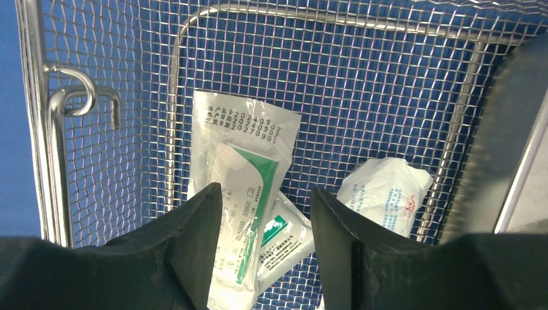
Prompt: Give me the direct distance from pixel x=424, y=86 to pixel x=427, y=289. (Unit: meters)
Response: 0.131 m

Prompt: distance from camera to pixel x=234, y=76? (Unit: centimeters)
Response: 15.2 cm

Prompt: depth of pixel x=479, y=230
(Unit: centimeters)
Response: 12.7 cm

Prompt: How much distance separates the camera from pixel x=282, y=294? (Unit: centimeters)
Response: 18.6 cm

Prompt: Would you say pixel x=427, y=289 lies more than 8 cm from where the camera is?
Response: nope

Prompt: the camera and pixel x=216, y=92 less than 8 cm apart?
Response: nope

